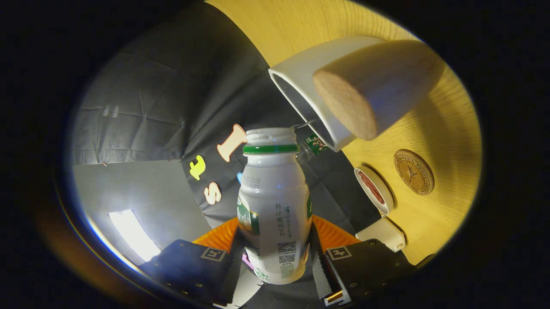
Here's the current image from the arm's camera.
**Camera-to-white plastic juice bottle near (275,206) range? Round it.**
9 cm

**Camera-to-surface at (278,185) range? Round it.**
9 cm

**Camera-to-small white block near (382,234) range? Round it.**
32 cm

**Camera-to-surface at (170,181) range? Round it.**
126 cm

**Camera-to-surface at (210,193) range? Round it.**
113 cm

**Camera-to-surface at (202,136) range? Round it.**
112 cm

